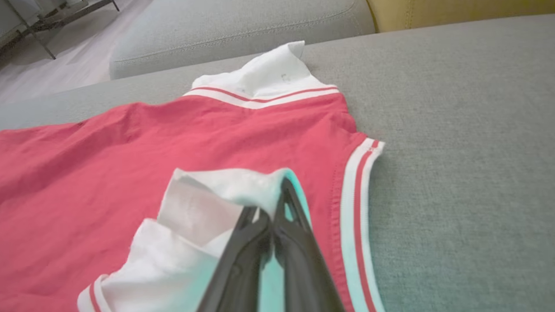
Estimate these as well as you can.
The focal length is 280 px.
- Ranking point column 73, row 28 and point column 391, row 15 by distance from the camera, which comes out farther?
= point column 73, row 28
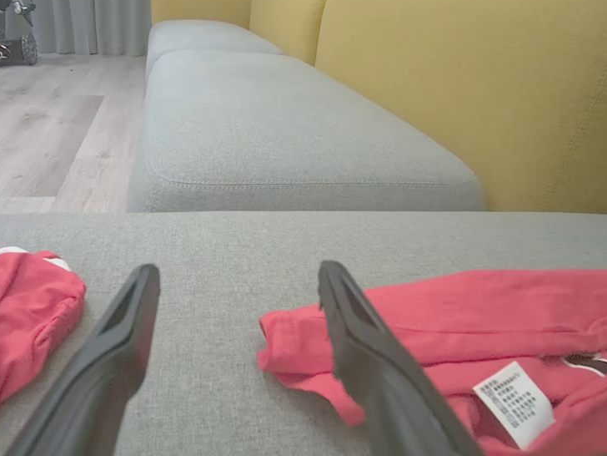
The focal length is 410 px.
- Ranking point column 27, row 59 and point column 235, row 92 by distance from the camera, which comes out farther?
= point column 27, row 59
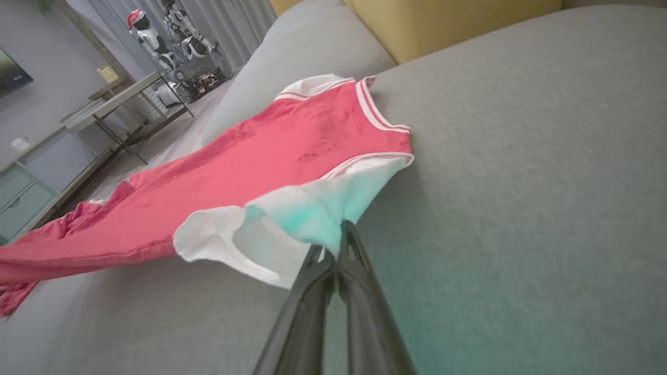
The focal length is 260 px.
- Ranking point column 493, row 351 and point column 61, row 61 by distance from the camera, which comes out farther?
= point column 61, row 61
